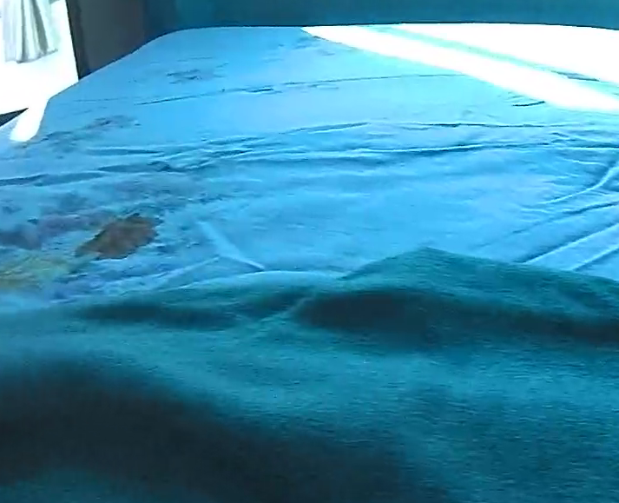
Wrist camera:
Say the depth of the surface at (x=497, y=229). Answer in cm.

35.8 cm.

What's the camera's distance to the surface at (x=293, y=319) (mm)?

271 mm.

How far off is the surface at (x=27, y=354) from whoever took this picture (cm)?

23.7 cm.

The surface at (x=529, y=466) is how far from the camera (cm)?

18.3 cm.

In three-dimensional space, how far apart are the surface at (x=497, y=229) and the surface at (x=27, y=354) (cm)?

25.3 cm.

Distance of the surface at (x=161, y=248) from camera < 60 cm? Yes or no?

Yes.

